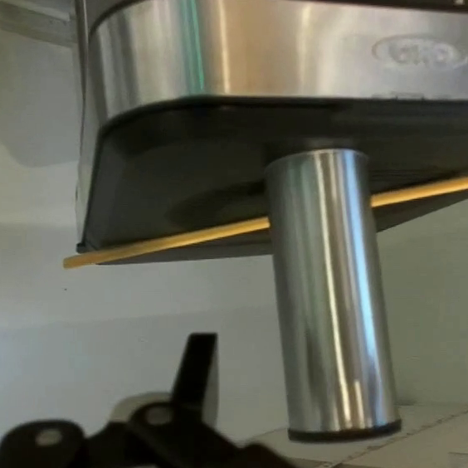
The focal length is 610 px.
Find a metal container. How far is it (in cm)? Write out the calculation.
Location: (326, 283)
Edge pixels: (317, 150), (345, 439)
Size in the image = √((345 - 317)² + (439 - 150)²) = 290 px
Actual size ≈ 8.0 cm
Depth = focal length · actual size / size in the image = 610 · 8.0 / 290 = 16.8 cm
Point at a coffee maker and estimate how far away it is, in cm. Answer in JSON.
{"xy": [301, 58], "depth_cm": 15.5}
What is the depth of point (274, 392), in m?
0.73
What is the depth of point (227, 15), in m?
0.15
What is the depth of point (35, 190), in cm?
54.8
